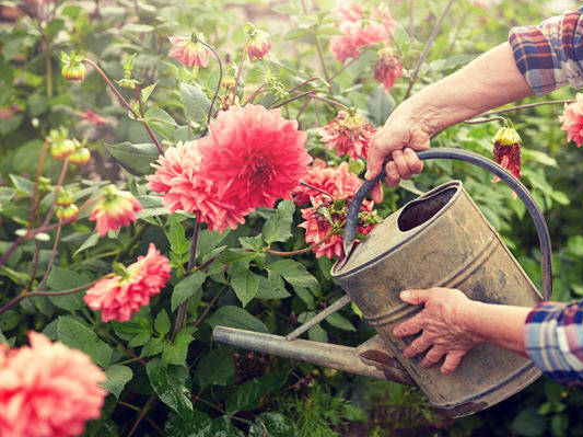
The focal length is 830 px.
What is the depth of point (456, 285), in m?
1.223
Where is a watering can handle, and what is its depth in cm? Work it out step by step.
Location: (479, 163)
Endpoints: (361, 185), (547, 225)
Apparent span = √((547 - 361)² + (225 - 185)²) = 190 px
True span ≈ 29.1 cm
Depth = focal length · true span / apparent span = 830 · 29.1 / 190 = 127.1 cm
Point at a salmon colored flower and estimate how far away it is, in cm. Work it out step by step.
Location: (253, 157)
Endpoints: (201, 157), (310, 156)
Apparent span = √((310 - 201)² + (157 - 156)²) = 109 px
True span ≈ 15.6 cm
Depth = focal length · true span / apparent span = 830 · 15.6 / 109 = 118.8 cm
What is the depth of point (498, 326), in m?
1.150
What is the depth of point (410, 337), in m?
1.261
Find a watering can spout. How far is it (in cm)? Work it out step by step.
Location: (322, 353)
Endpoints: (212, 333), (414, 381)
Apparent span = √((414 - 212)² + (381 - 333)²) = 208 px
True span ≈ 33.0 cm
Depth = focal length · true span / apparent span = 830 · 33.0 / 208 = 131.7 cm
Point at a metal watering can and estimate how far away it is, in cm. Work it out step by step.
Location: (423, 263)
Endpoints: (220, 342), (545, 223)
Apparent span = √((545 - 220)² + (342 - 223)²) = 346 px
True span ≈ 52.3 cm
Depth = focal length · true span / apparent span = 830 · 52.3 / 346 = 125.5 cm
